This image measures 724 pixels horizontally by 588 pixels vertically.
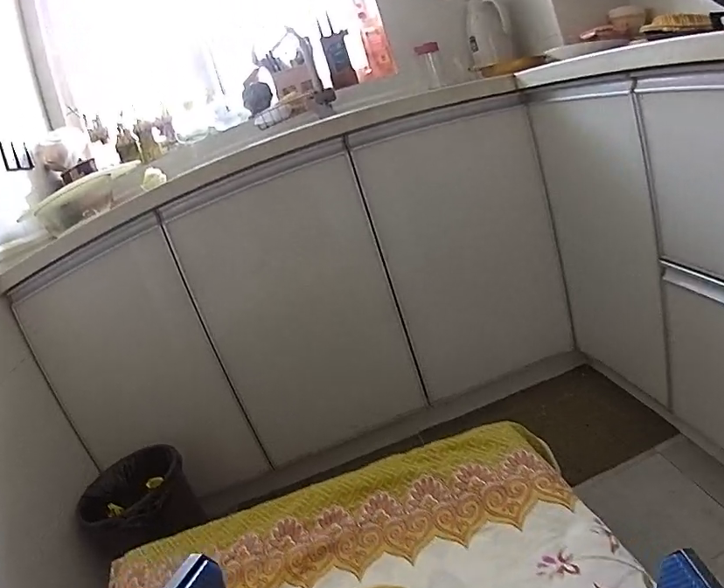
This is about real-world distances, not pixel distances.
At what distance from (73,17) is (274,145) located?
3.838 ft

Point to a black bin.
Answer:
(134, 494)

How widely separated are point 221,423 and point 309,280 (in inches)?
14.90

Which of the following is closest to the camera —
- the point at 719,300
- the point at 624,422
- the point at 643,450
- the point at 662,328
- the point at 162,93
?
the point at 719,300

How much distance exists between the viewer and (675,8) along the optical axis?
113.8 centimetres

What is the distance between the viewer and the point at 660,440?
0.98 meters

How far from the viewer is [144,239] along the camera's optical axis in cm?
105.4

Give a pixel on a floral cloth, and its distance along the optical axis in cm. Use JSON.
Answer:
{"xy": [480, 556], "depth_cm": 49.6}

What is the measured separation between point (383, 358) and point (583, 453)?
491 millimetres

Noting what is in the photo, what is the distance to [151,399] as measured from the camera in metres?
1.13

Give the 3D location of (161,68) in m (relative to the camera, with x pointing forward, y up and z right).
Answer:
(1.578, 0.760, -0.666)

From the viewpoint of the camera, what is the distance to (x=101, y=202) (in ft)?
4.08

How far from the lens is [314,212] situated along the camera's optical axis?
110.6 cm

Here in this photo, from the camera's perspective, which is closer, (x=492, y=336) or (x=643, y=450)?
(x=643, y=450)

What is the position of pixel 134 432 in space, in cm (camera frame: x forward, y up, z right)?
(114.0, -29.2, -53.5)

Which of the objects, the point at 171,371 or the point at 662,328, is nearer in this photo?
the point at 662,328

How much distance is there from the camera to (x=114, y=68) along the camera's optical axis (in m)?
1.55

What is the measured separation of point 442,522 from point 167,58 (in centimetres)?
163.2

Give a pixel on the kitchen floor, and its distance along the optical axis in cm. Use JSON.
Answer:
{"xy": [706, 496], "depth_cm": 78.9}

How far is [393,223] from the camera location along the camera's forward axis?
3.741ft
